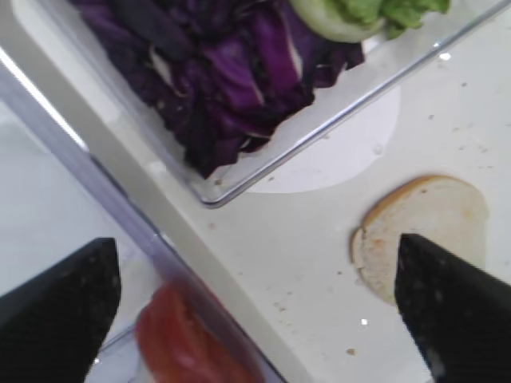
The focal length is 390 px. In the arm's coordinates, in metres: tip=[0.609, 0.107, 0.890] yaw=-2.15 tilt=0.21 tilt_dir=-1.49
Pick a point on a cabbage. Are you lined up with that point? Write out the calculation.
Cabbage: at (215, 76)
Spot straight below the gripper: (226, 180)
Gap right in the image ≈ -0.006 m
Gap up in the image ≈ 0.056 m
Image right, in the arm's axes = (cos(yaw), sin(yaw)) = (cos(-2.15), sin(-2.15)) = (-0.547, -0.837)
Image up, in the arm's axes = (-sin(yaw), cos(yaw)) = (0.837, -0.547)
Move = gap right × image right + gap up × image up = -0.006 × (-0.547, -0.837) + 0.056 × (0.837, -0.547) = (0.050, -0.026) m
New position = tip + move = (0.609, 0.107) + (0.050, -0.026) = (0.659, 0.081) m
Length of the move = √(0.050² + (-0.026)²) = 0.056 m
Lined up (within 0.02 m)? 0.056 ≥ 0.02, so no
